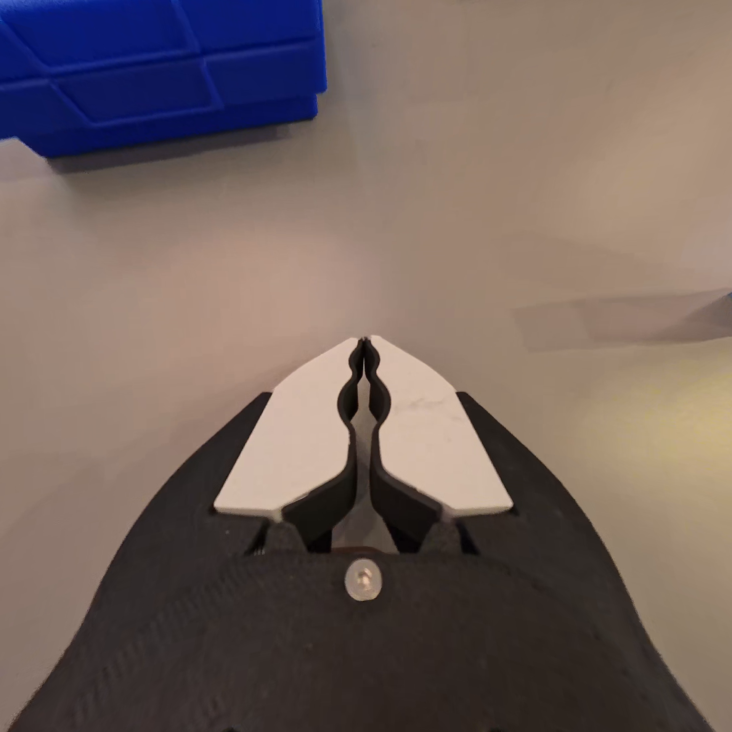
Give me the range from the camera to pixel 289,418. 0.085 m or so.
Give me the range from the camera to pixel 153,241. 0.186 m or so.
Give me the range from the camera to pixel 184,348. 0.165 m or so.
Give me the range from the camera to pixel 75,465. 0.148 m or so.
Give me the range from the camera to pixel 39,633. 0.129 m or so.
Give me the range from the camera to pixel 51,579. 0.134 m or so.
